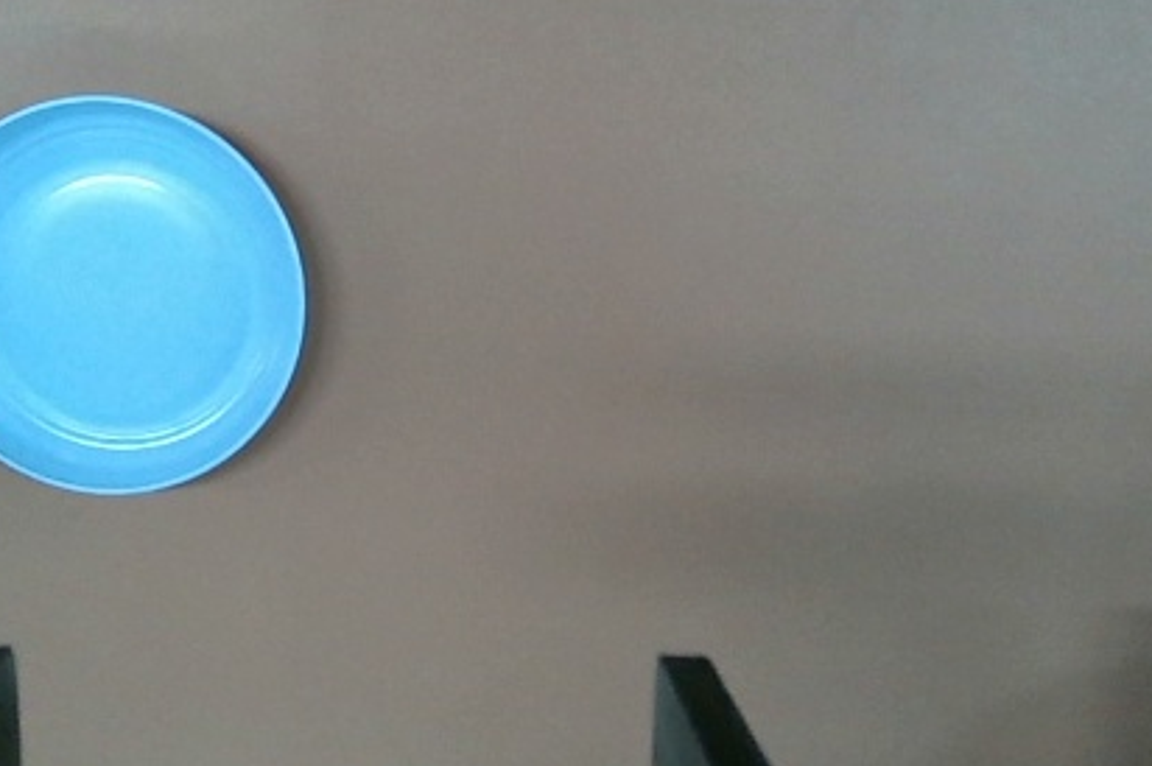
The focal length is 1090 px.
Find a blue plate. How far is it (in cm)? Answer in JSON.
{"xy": [104, 255], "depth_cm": 54.6}
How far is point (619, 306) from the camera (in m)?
0.550
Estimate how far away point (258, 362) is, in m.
0.545
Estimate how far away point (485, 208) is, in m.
0.544
